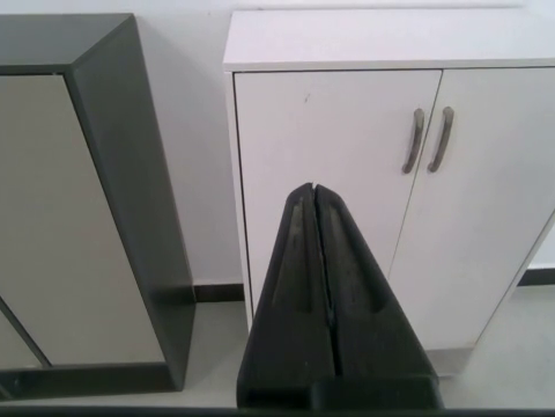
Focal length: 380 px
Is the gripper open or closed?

The gripper is closed, with its two fingers together.

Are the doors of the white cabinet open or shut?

Shut

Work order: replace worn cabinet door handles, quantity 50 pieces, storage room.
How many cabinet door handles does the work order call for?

50 pieces

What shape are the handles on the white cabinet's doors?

Slightly curved bars

Is the spot at [494, 94] nearer than 1000mm to the camera or not? Yes or no?

yes

